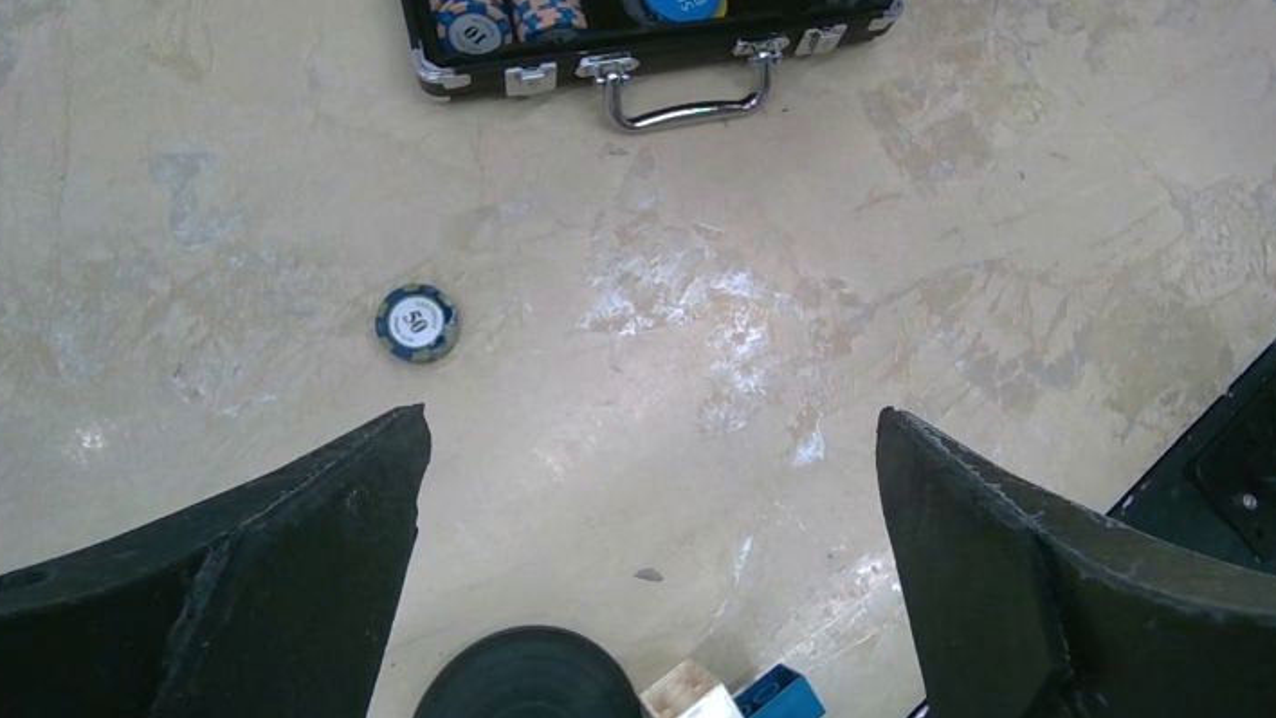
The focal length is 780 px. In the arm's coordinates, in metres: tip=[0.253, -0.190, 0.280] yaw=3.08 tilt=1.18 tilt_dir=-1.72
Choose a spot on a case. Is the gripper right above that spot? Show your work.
Case: pixel (559, 73)
Going straight down, the gripper lands at: (569, 507)
Offset right in the image ~ -0.019 m
Offset up in the image ~ 0.233 m
Image right, in the arm's axes = (cos(yaw), sin(yaw)) = (cos(3.08), sin(3.08)) = (-0.998, 0.062)
Image up, in the arm's axes = (-sin(yaw), cos(yaw)) = (-0.062, -0.998)
Move = offset right * image right + offset up * image up = -0.019 * (-0.998, 0.062) + 0.233 * (-0.062, -0.998) = (0.005, -0.234) m
New position = tip + move = (0.253, -0.190) + (0.005, -0.234) = (0.258, -0.424) m
Distance to move = sqrt(0.005**2 + (-0.234)**2) = 0.234 m
Lined up (within 0.02 m)? 0.234 >= 0.02, so no
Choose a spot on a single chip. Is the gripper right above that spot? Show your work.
Single chip: pixel (417, 322)
Going straight down, the gripper lands at: (569, 507)
Offset right in the image ~ -0.083 m
Offset up in the image ~ 0.089 m
Image right, in the arm's axes = (cos(yaw), sin(yaw)) = (cos(3.08), sin(3.08)) = (-0.998, 0.062)
Image up, in the arm's axes = (-sin(yaw), cos(yaw)) = (-0.062, -0.998)
Move = offset right * image right + offset up * image up = -0.083 * (-0.998, 0.062) + 0.089 * (-0.062, -0.998) = (0.077, -0.094) m
New position = tip + move = (0.253, -0.190) + (0.077, -0.094) = (0.330, -0.284) m
Distance to move = sqrt(0.077**2 + (-0.094)**2) = 0.122 m
Lined up (within 0.02 m)? 0.122 >= 0.02, so no
